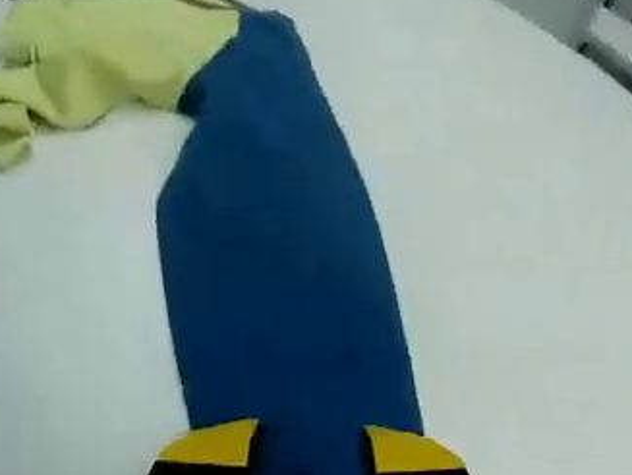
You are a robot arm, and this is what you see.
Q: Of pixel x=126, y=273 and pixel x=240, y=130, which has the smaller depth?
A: Pixel x=126, y=273.
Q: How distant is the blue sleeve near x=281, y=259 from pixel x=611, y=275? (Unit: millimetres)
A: 259 millimeters.
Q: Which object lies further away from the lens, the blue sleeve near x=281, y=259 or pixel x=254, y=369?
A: The blue sleeve near x=281, y=259.
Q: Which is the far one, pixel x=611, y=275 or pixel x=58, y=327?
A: Pixel x=611, y=275.
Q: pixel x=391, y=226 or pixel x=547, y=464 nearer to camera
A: Pixel x=547, y=464.
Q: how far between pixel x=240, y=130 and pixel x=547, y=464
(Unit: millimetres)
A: 241 millimeters.
